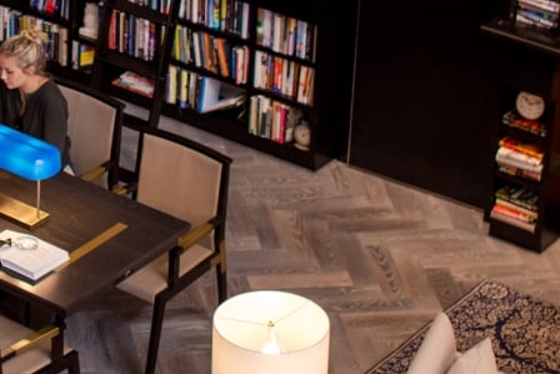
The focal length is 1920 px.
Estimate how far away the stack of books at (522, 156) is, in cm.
896.9
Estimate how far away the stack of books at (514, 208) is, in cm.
901.6
